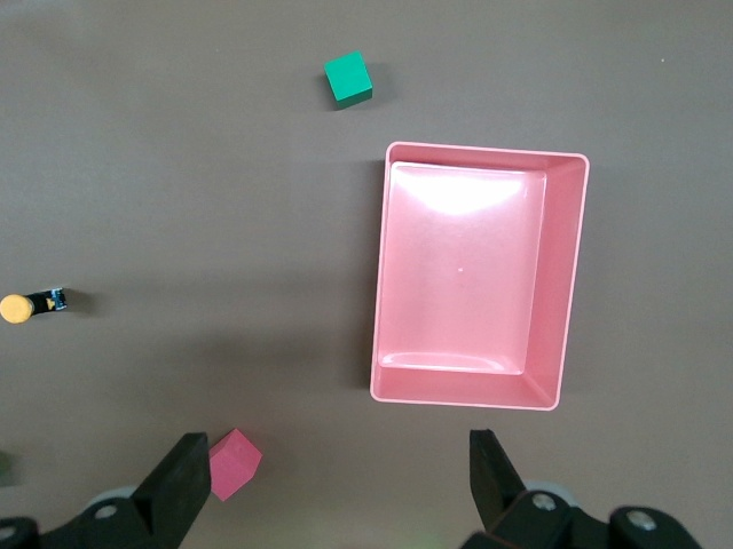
camera depth of the spot at pixel (87, 183) (centimeters) = 63.1
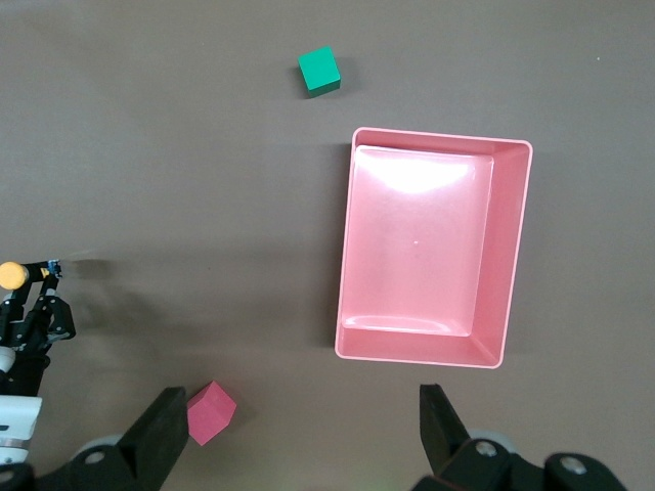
camera depth of the spot at pixel (553, 124) (centimeters) = 61.8
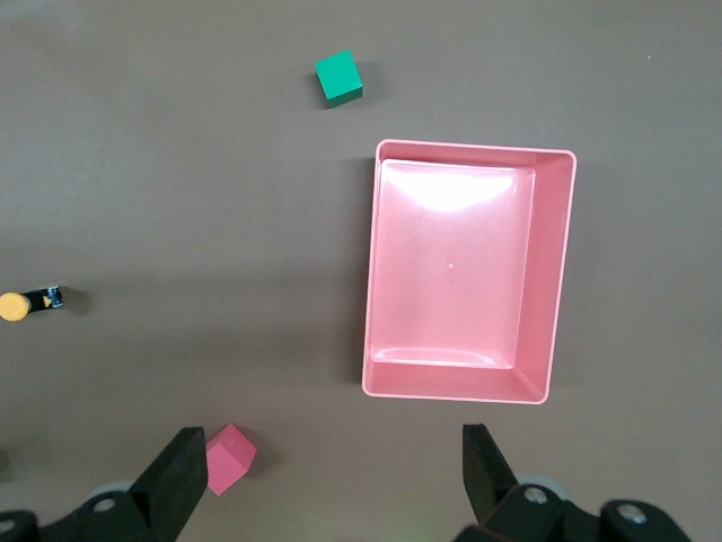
camera depth of the spot at pixel (644, 162) (centimeters) = 61.8
